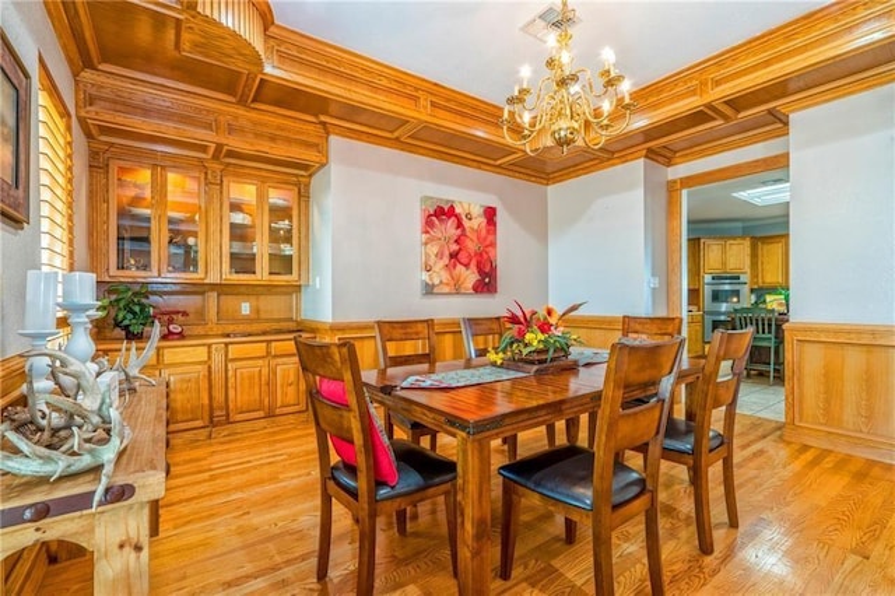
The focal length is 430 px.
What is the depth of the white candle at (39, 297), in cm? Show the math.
Opposite edges: (43, 269), (40, 331)
Actual size ≈ 21.0 cm
Size in pixels = √((43 − 40)² + (331 − 269)²) = 62 px
Depth = focal length × actual size / size in pixels = 430 × 21.0 / 62 = 145.6 cm
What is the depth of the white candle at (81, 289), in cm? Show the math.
Opposite edges: (62, 287), (96, 287)
Actual size ≈ 12.1 cm
Size in pixels = 96 − 62 = 34 px
Depth = focal length × actual size / size in pixels = 430 × 12.1 / 34 = 153.0 cm
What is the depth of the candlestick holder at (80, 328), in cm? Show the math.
Opposite edges: (84, 302), (83, 363)
Actual size ≈ 21.5 cm
Size in pixels = √((84 − 83)² + (363 − 302)²) = 61 px
Depth = focal length × actual size / size in pixels = 430 × 21.5 / 61 = 151.6 cm
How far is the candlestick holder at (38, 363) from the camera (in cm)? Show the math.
Opposite edges: (38, 329), (39, 393)
Actual size ≈ 20.7 cm
Size in pixels = √((39 − 38)² + (393 − 329)²) = 64 px
Depth = focal length × actual size / size in pixels = 430 × 20.7 / 64 = 139.1 cm
